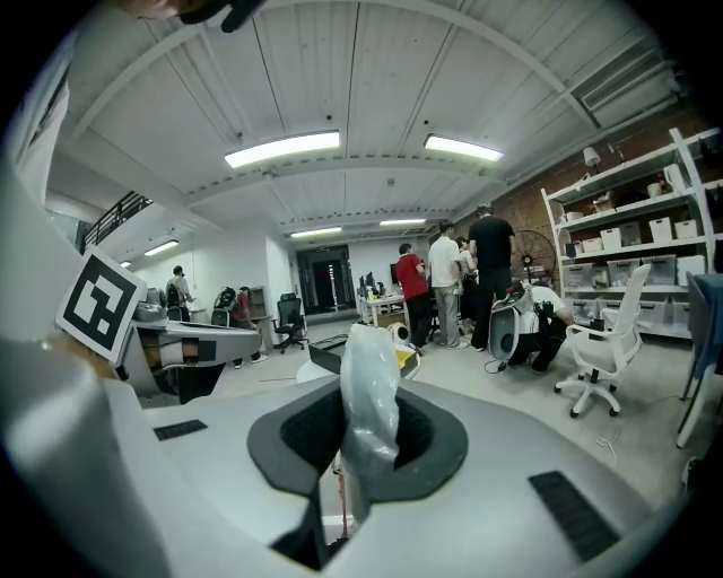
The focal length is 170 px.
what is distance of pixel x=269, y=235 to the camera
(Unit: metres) 3.348 metres.
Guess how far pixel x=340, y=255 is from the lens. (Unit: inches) 202.2 inches.
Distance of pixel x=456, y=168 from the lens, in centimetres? 231.6 centimetres.
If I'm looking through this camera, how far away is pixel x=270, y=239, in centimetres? 340.6 centimetres.
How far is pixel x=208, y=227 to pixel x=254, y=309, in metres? 2.261 metres.
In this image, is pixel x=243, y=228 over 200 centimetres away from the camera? Yes.
